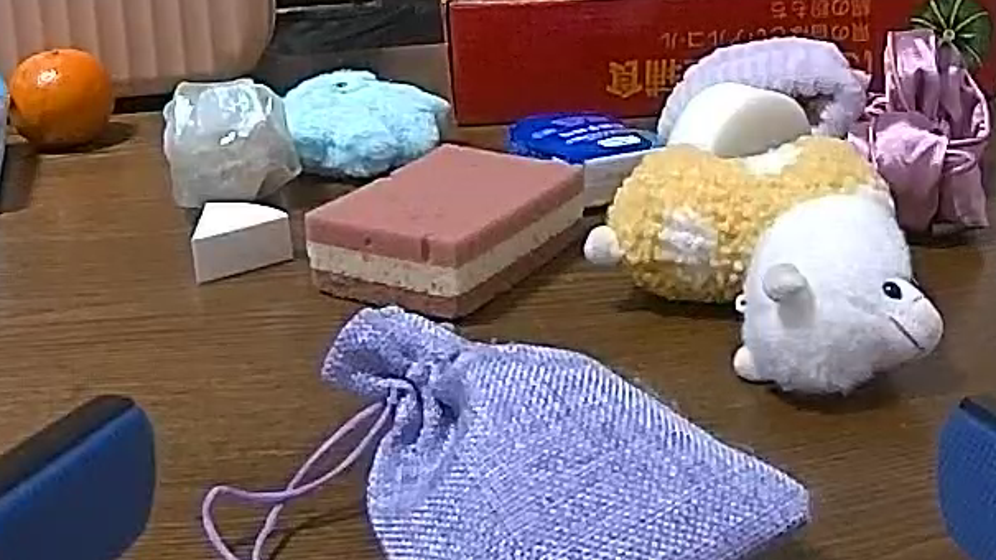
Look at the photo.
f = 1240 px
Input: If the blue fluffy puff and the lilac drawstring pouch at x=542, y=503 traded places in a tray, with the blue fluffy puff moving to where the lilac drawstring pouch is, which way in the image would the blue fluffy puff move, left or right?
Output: right
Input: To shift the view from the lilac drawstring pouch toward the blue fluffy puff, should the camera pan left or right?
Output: left
